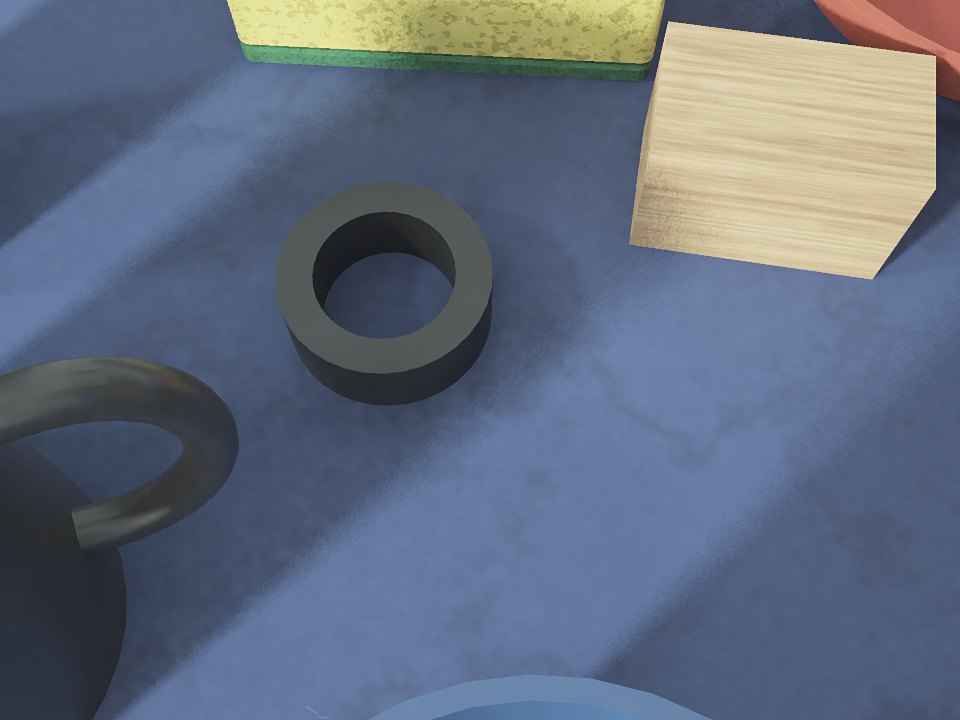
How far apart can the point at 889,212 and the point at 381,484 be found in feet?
0.414

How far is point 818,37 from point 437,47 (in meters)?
0.103

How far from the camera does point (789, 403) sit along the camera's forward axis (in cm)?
25.0

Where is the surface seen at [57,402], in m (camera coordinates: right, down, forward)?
(-0.061, 0.006, 0.157)

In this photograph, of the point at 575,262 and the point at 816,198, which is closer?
the point at 816,198

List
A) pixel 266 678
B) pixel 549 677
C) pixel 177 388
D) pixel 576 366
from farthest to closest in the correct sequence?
pixel 576 366 > pixel 266 678 > pixel 177 388 > pixel 549 677

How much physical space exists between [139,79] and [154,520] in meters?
0.132

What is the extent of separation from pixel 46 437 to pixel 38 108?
0.302 ft

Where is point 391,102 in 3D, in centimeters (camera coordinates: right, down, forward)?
(-2.3, -6.7, 28.4)

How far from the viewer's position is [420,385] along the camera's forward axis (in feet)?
0.795

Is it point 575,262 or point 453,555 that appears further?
point 575,262

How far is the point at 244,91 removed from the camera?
11.23 inches

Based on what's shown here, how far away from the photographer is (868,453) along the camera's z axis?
245 millimetres

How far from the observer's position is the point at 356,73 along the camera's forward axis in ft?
0.943

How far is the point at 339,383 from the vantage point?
0.799 ft

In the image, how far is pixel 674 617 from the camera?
0.230 metres

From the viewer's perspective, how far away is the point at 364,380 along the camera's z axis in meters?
0.237
